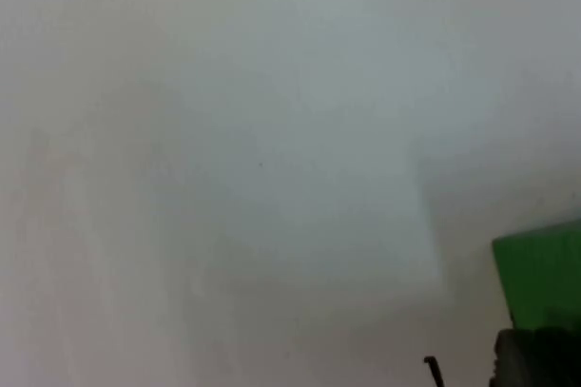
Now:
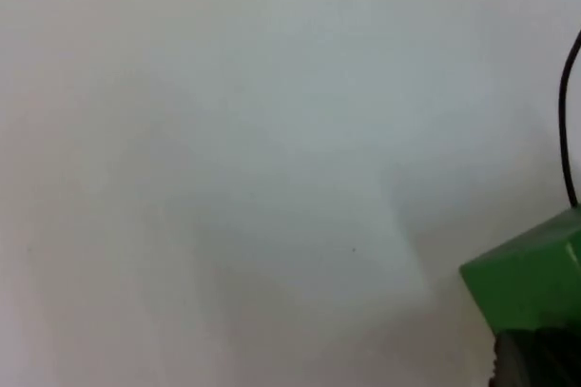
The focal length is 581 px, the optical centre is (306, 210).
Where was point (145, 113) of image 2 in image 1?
[369, 36]
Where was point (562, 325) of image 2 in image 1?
on the gripper
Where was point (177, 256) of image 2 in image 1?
[397, 186]
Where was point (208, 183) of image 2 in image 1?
[429, 114]
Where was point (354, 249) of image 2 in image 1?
[569, 195]
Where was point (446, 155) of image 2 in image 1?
out of view
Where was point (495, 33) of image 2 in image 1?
out of view
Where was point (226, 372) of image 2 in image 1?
[443, 306]
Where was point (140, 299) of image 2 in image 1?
[362, 226]
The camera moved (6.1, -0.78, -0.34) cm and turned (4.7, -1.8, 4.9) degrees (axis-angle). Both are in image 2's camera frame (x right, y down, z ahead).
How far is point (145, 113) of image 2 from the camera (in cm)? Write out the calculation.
In image 1: (369, 36)
Lens distortion: small
Without the rotation = (369, 36) rotated by (-4.7, 1.8, -4.9) degrees = (373, 81)
Shift in x = 373 - 145 = 228 px
Pixels from centre = 373 - 306 = 67 px
Depth = (focal length * move right - pixels from centre * move ahead) / shift = (581 * 6.1 - 67 * (-0.34)) / 228 = (3544.1 - (-22.78)) / 228 = 3566.88 / 228 = 15.6 cm
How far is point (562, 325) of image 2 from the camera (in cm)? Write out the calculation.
In image 1: it moves with the camera, so can't triangulate
Depth by eye ~ 11.5 cm
